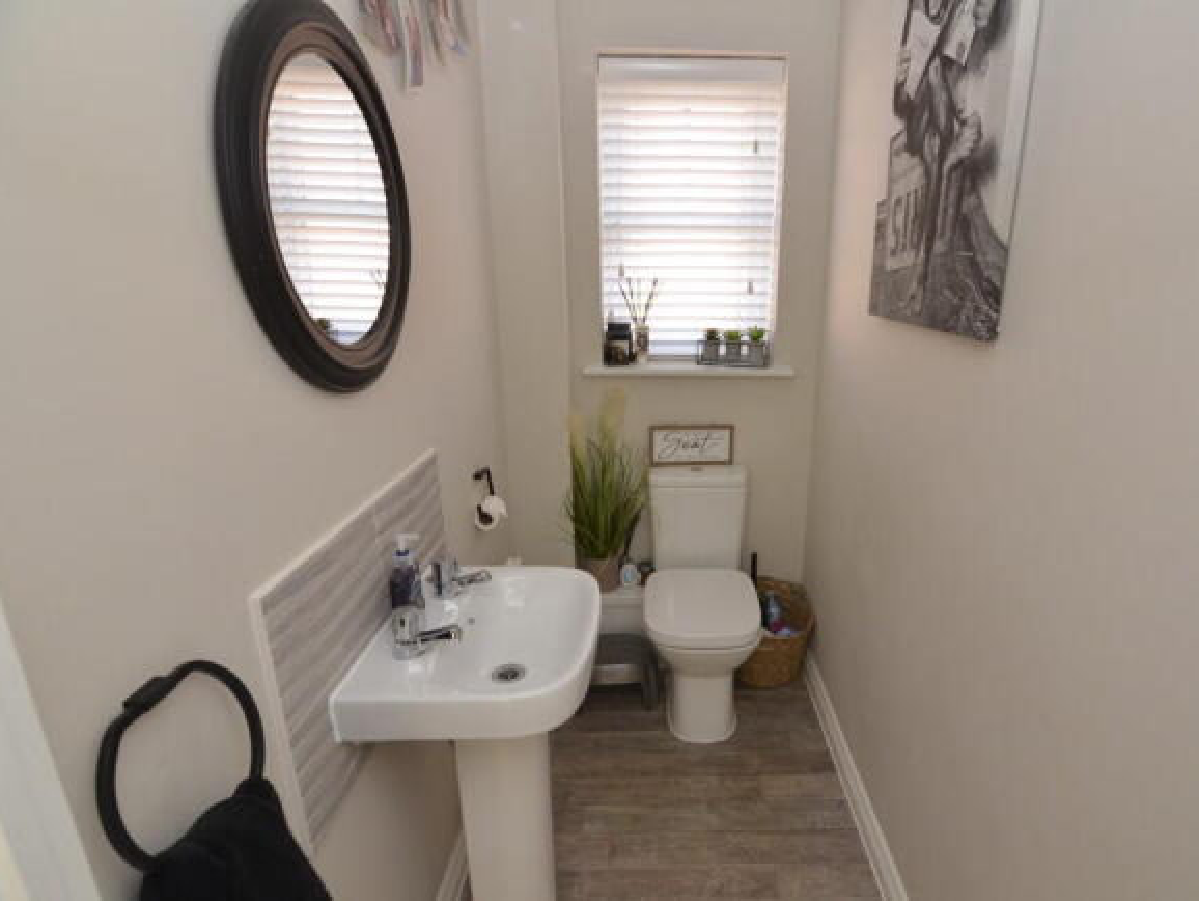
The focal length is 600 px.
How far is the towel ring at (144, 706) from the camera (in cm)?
61.4
